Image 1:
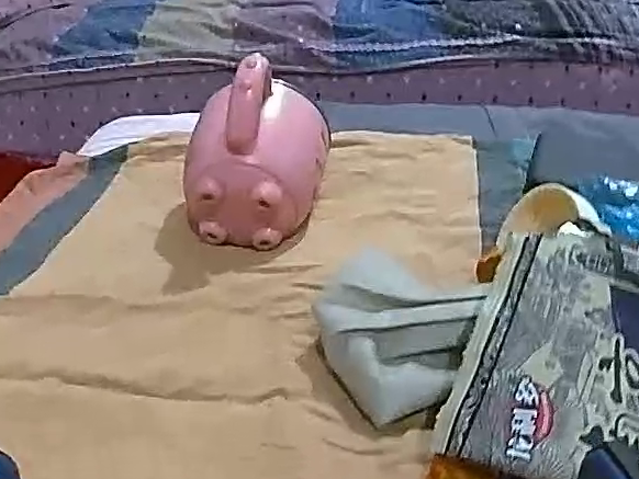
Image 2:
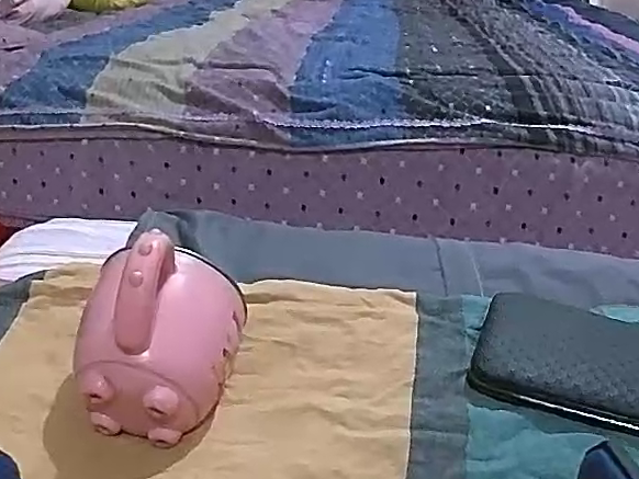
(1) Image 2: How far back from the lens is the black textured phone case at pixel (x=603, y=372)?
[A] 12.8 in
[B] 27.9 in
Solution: [A] 12.8 in
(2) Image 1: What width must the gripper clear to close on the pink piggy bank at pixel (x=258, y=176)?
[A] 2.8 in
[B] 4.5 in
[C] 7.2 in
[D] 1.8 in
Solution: [A] 2.8 in
